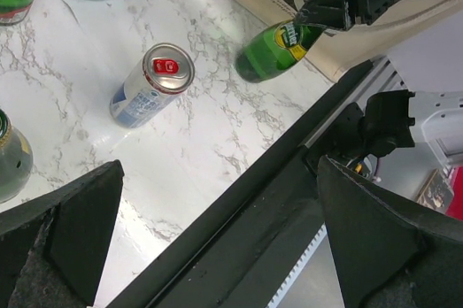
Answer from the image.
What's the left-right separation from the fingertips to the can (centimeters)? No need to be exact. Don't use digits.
Five centimetres to the left.
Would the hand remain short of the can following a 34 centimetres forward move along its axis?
Nope.
